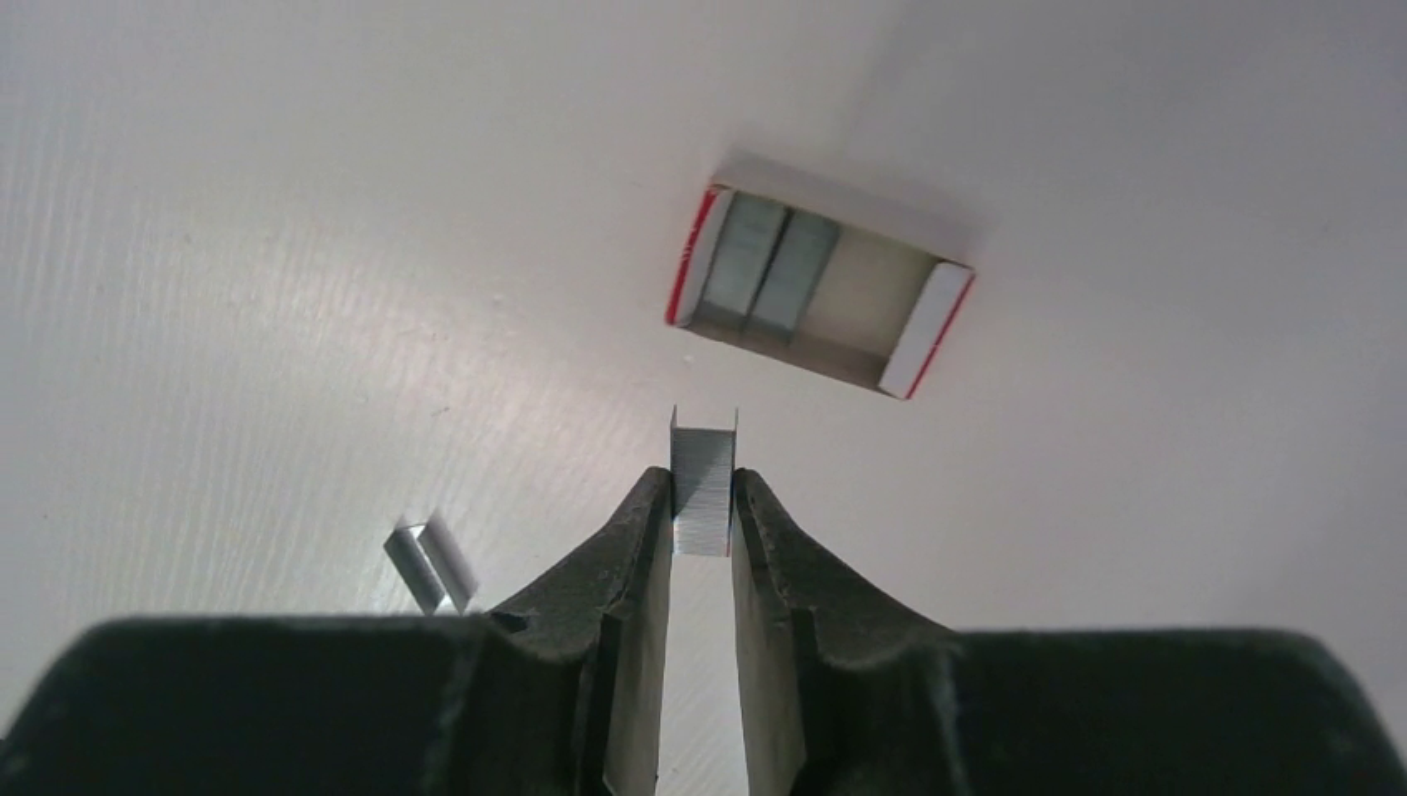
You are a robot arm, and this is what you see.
### What's the box's width (centimeters)?
4.6 cm

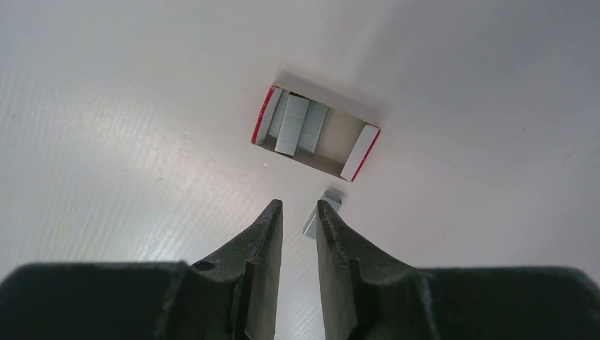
### What's the small box at [305, 130]'s width (centimeters)?
3.9 cm

